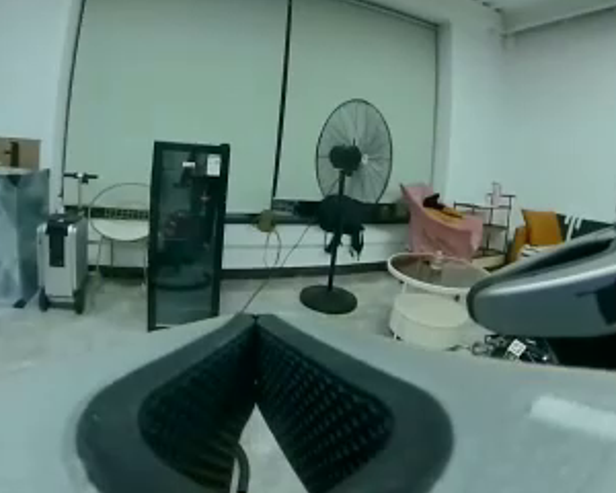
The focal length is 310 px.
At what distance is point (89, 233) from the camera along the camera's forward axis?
76.10 inches

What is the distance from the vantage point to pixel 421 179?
3304 millimetres

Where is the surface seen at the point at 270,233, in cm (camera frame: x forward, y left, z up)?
(260.2, 31.4, 10.7)

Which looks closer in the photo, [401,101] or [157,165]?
[157,165]

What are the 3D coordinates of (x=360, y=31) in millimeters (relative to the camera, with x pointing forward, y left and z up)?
(2539, -585, 2027)

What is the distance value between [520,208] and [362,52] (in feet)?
8.14

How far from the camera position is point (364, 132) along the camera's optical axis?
202.8cm

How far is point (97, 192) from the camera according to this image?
2.07m

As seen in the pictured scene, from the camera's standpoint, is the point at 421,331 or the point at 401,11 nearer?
the point at 421,331

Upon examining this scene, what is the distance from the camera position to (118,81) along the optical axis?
185.5 cm

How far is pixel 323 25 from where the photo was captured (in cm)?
238.1

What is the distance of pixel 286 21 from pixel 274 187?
151.5cm

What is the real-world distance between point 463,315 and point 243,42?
8.483ft

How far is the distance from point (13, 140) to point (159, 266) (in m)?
1.44

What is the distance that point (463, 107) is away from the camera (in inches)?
118.94

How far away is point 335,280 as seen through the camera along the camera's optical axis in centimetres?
280.2

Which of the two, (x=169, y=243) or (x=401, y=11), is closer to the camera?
(x=169, y=243)

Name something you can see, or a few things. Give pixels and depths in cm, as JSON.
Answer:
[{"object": "standing fan", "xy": [350, 159], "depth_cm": 205.8}, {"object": "black cabinet", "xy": [189, 229], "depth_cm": 150.3}]
